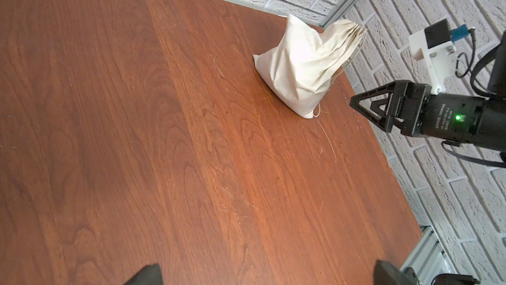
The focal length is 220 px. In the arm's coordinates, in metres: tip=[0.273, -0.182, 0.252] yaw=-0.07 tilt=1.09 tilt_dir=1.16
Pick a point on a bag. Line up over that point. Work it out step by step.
Bag: pixel (299, 67)
Spot straight below the gripper: (161, 278)
Error right in the image ~ 0.146 m
Error up in the image ~ 0.313 m
Image right, in the arm's axes = (cos(yaw), sin(yaw)) = (cos(-0.07), sin(-0.07)) = (0.998, -0.070)
Image up, in the arm's axes = (-sin(yaw), cos(yaw)) = (0.070, 0.998)
Move = error right * image right + error up * image up = 0.146 * (0.998, -0.070) + 0.313 * (0.070, 0.998) = (0.168, 0.302) m
Goal = tip + move = (0.273, -0.182) + (0.168, 0.302) = (0.441, 0.120) m
Length of the move = sqrt(0.168**2 + 0.302**2) = 0.346 m
Lined up to begin with (within 0.02 m)? 0.346 >= 0.02, so no
